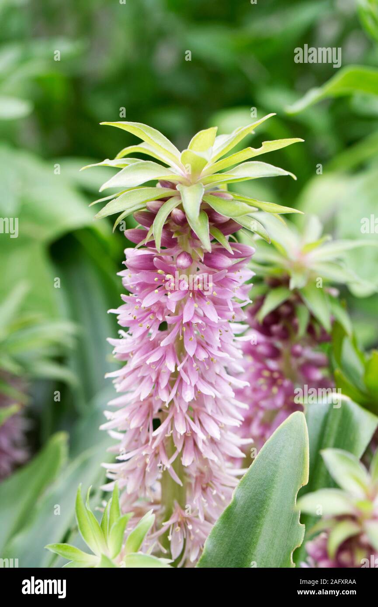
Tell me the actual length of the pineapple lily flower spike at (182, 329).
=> Approximately 19.2 cm
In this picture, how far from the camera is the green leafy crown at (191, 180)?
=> Approximately 38.0 cm
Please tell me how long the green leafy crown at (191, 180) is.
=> Approximately 9.1 cm
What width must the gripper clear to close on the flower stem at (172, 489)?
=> Approximately 1.2 cm
